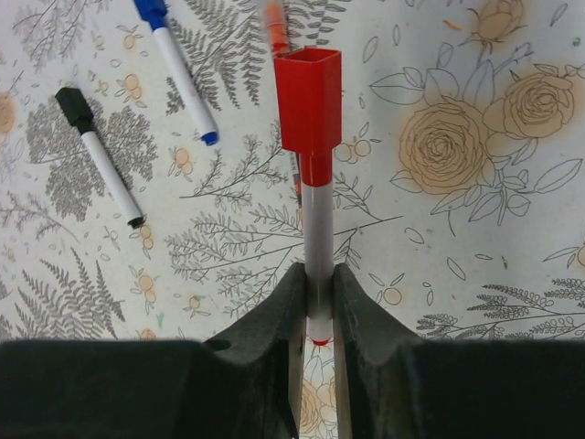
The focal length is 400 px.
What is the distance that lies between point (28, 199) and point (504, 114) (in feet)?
1.123

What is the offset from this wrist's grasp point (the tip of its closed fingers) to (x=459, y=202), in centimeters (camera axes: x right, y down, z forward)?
(6.6, -2.8, 2.7)

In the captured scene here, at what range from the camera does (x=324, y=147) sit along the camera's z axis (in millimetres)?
102

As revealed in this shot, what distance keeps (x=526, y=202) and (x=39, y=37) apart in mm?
329

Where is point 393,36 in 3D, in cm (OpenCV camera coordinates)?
(4.6, -8.4, 17.8)

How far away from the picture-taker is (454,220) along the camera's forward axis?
0.178 metres

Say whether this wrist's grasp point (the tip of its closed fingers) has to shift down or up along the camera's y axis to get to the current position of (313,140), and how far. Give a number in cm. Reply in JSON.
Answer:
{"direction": "up", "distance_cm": 4.0}

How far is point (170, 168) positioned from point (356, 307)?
0.189m

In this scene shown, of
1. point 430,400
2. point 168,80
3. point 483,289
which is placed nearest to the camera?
point 430,400

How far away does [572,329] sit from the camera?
0.161 metres

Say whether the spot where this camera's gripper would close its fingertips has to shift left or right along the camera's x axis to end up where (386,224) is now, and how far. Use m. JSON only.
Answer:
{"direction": "right", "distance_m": 0.036}

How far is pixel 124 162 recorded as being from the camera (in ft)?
0.889

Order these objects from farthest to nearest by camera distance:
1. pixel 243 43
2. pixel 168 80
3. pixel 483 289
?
1. pixel 168 80
2. pixel 243 43
3. pixel 483 289

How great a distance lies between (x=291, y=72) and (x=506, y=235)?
0.422ft

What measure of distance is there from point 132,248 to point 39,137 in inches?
4.57

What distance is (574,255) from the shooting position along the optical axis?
157mm

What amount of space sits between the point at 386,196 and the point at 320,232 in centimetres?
8.5

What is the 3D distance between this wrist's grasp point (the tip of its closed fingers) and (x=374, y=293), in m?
0.065

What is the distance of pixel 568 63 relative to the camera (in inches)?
5.85

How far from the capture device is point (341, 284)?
11.6 centimetres

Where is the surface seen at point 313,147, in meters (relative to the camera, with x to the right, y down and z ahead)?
(0.006, -0.018, 0.101)

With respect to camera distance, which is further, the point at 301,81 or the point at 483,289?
the point at 483,289

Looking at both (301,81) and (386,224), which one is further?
(386,224)

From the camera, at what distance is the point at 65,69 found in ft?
0.929

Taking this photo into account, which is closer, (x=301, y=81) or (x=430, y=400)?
(x=430, y=400)

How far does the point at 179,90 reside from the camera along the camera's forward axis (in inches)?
9.03

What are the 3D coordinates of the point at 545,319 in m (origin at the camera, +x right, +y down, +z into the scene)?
(0.112, 0.044, 0.166)
